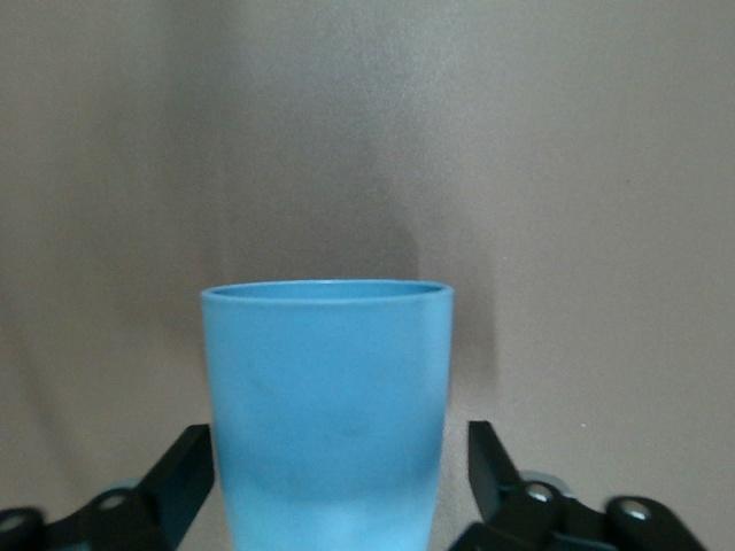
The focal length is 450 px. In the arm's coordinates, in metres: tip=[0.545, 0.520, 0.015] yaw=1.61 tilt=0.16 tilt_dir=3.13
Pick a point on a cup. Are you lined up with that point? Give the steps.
Cup: pixel (329, 408)
Where the gripper would land: (341, 438)
Error right in the image ≈ 0.000 m
Error up in the image ≈ 0.023 m
Image right, in the arm's axes = (cos(yaw), sin(yaw)) = (cos(1.61), sin(1.61)) = (-0.039, 0.999)
Image up, in the arm's axes = (-sin(yaw), cos(yaw)) = (-0.999, -0.039)
Move = error right · image right + error up · image up = 0.000 · (-0.039, 0.999) + 0.023 · (-0.999, -0.039) = (-0.023, -0.001) m
New position = tip + move = (0.545, 0.520) + (-0.023, -0.001) = (0.522, 0.519) m
Distance to move = √((-0.023)² + (-0.001)²) = 0.023 m
Lined up (within 0.02 m)? 0.023 ≥ 0.02, so no
